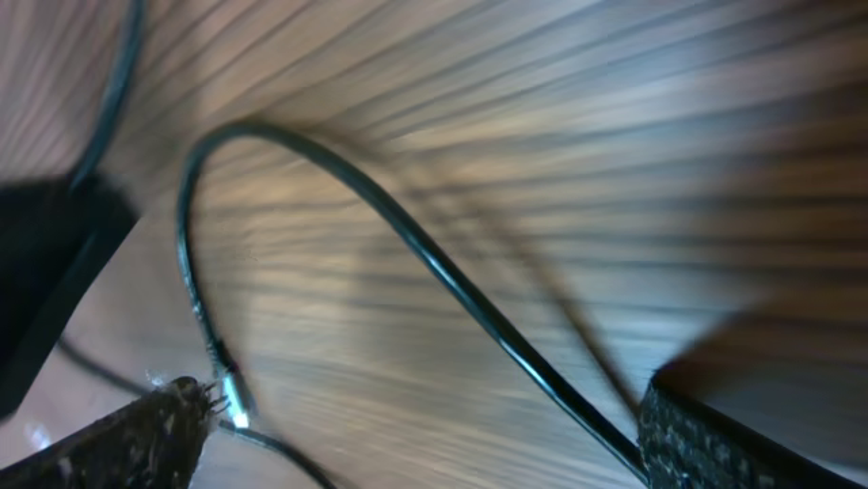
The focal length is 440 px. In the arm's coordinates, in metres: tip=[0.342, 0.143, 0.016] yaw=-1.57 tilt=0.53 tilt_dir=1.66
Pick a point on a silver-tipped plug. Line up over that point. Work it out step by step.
Silver-tipped plug: pixel (232, 398)
Where the gripper would land: (481, 334)
Offset right in the picture: about -0.129 m
Offset up in the picture: about -0.094 m
Picture right, in the arm's axes = (cos(yaw), sin(yaw)) = (cos(-1.57), sin(-1.57)) = (0.001, -1.000)
Picture up, in the arm's axes = (-sin(yaw), cos(yaw)) = (1.000, 0.001)
Move = offset right * picture right + offset up * picture up = -0.129 * (0.001, -1.000) + (-0.094) * (1.000, 0.001) = (-0.094, 0.129) m
Target = tip + move = (0.342, 0.143) + (-0.094, 0.129) = (0.248, 0.272) m
Length of the move = sqrt((-0.094)^2 + 0.129^2) = 0.160 m
Lined up before moving (within 0.02 m)? 0.160 >= 0.02, so no
